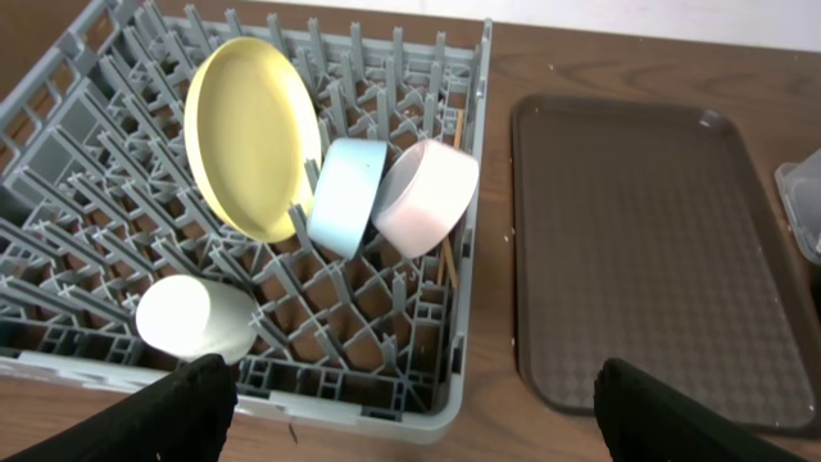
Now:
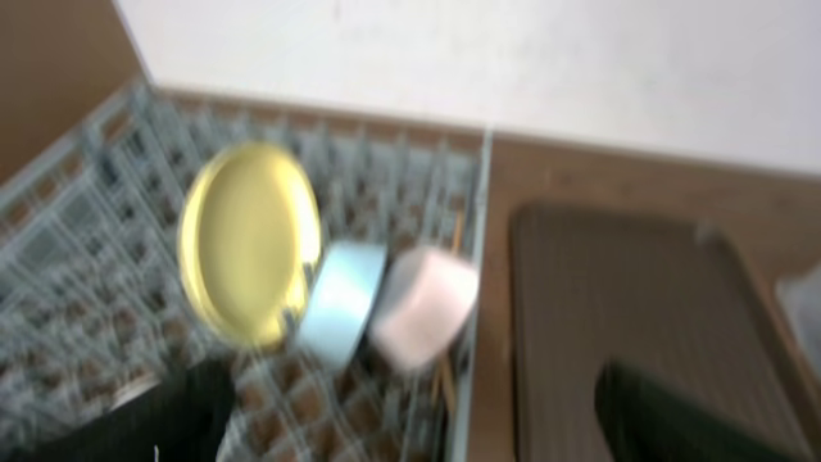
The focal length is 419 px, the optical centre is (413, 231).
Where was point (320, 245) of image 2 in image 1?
[321, 144]
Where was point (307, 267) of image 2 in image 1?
[312, 166]
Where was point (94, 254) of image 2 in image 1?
[105, 164]
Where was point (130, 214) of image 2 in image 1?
[135, 127]
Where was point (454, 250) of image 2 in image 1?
[455, 145]
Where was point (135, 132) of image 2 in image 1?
[119, 36]
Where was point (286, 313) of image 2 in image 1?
[295, 210]
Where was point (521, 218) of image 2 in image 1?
[523, 113]
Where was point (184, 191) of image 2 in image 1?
[183, 100]
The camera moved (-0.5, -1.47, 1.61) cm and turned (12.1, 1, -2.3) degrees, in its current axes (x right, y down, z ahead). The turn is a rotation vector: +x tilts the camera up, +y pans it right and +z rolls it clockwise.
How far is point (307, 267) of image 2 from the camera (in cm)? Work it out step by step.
In image 1: (312, 166)
Lens distortion: small
Corrected for the turn = (312, 166) rotated by (-12.1, -1, 2.3) degrees = (306, 251)
Shift in y = 251 − 267 = -16 px
Pixels from centre = 251 − 231 = 20 px
Depth = (focal length × move down − pixels from centre × move ahead) / shift = (419 × (-1.47) − 20 × 1.61) / (-16) = (-615.93 − 32.2) / (-16) = -648.13 / (-16) = 40.5 cm
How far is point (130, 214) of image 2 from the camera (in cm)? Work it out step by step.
In image 1: (135, 127)
Lens distortion: small
Corrected for the turn = (135, 127) rotated by (-12.1, -1, 2.3) degrees = (136, 206)
Shift in y = 206 − 214 = -8 px, too small to triangulate
Estimated depth ≈ 51.8 cm
